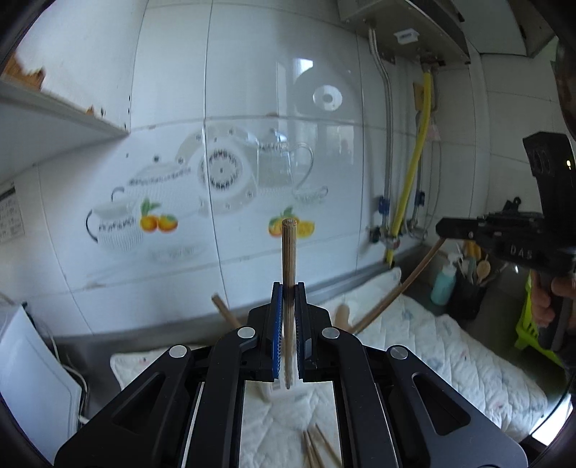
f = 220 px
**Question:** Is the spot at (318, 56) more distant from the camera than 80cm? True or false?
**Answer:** false

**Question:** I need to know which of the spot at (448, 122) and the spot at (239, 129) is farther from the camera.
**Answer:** the spot at (448, 122)

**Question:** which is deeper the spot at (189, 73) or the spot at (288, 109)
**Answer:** the spot at (288, 109)

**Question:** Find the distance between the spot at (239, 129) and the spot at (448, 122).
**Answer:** 60.6cm

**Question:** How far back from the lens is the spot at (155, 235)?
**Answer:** 32.0cm

